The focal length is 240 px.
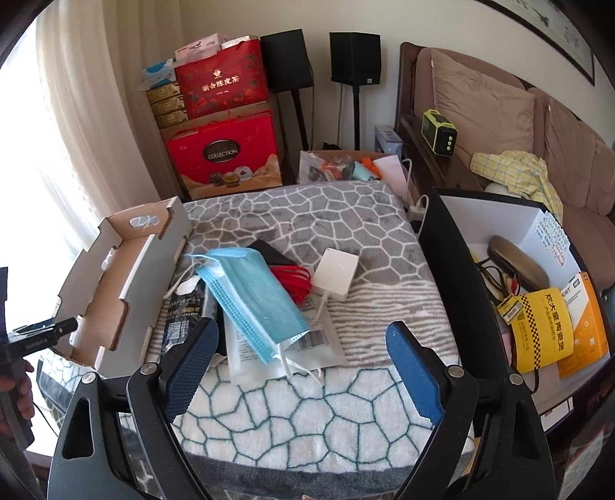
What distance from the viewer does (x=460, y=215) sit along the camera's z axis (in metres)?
0.329

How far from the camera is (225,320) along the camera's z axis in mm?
211

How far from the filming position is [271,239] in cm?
30.7

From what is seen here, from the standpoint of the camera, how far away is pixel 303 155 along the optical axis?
71.6 centimetres

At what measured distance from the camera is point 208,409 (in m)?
0.167

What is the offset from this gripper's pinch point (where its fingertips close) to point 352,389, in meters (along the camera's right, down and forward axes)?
(0.042, 0.076, 0.044)

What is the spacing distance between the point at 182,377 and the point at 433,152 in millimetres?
661

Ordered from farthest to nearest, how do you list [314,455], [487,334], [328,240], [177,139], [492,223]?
[177,139] > [492,223] > [328,240] > [487,334] > [314,455]

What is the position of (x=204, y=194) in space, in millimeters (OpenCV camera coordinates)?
(-328, -207, 732)

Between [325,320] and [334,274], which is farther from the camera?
[334,274]

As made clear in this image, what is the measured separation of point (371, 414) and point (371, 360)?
0.050 meters

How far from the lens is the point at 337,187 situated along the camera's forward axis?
0.375 metres

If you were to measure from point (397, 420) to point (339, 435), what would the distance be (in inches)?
1.94

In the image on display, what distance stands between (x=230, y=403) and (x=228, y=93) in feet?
2.477

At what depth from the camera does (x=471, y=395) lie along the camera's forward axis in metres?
0.051

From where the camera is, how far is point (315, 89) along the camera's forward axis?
81.5cm

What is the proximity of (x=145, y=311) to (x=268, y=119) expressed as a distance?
22.35 inches

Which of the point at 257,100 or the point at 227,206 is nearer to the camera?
the point at 227,206

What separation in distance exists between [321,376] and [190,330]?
124mm

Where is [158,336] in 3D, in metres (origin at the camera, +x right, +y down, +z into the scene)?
(-0.161, 0.091, 0.221)

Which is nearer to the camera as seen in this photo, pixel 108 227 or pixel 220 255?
pixel 220 255

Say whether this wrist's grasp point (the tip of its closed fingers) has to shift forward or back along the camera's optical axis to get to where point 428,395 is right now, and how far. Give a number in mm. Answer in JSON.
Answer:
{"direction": "back", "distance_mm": 67}

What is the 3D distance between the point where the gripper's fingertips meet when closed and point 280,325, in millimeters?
45

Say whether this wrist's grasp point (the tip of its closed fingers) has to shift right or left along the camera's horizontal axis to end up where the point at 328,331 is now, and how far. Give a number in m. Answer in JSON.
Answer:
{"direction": "right", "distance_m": 0.024}

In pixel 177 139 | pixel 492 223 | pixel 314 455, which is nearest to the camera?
pixel 314 455

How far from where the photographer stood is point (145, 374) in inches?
2.40

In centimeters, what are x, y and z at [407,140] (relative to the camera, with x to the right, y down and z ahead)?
(37.9, -41.3, 71.8)
